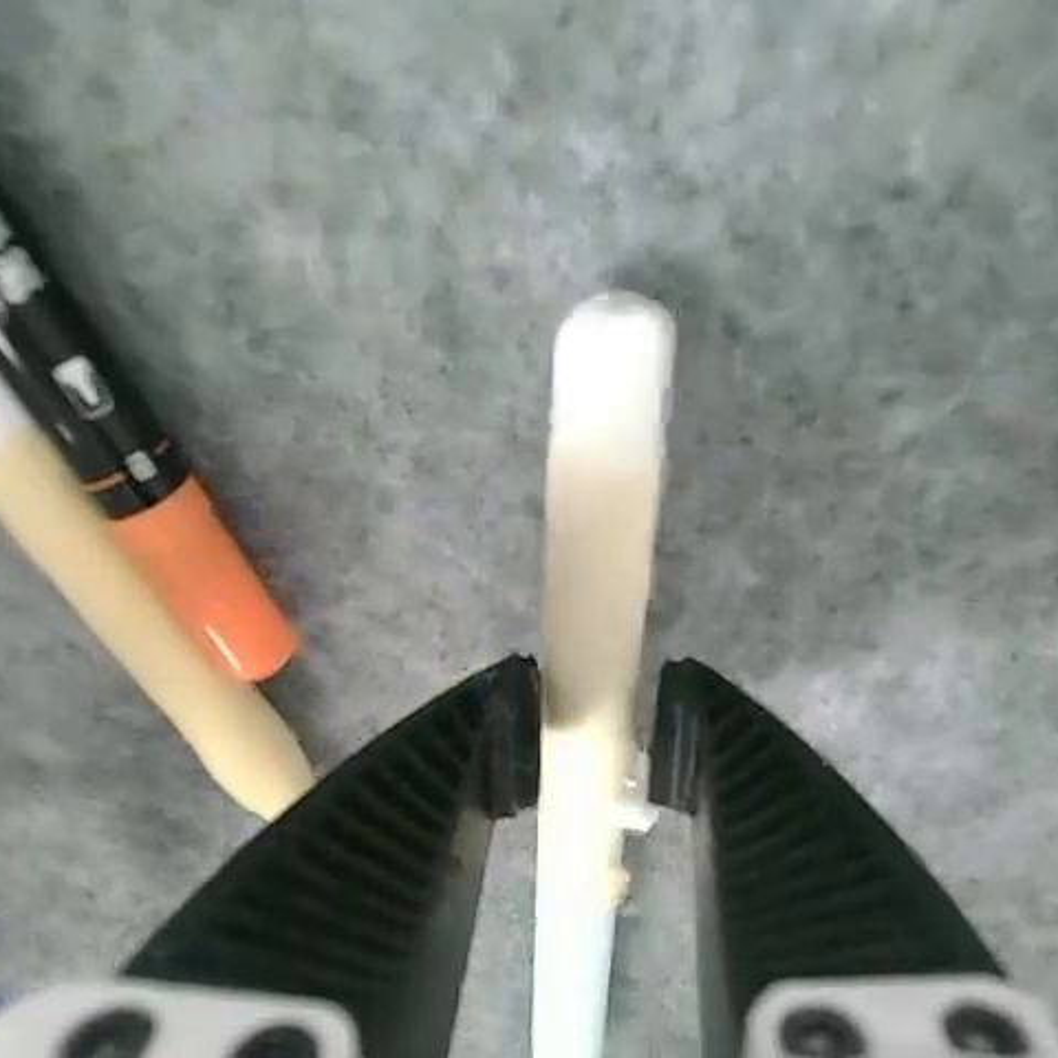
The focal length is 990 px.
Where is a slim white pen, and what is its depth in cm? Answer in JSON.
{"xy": [605, 486], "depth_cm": 10.4}
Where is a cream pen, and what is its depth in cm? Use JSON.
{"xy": [58, 554], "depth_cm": 11.3}
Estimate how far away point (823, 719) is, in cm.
13.6
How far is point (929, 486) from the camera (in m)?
0.118
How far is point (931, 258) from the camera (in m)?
0.104
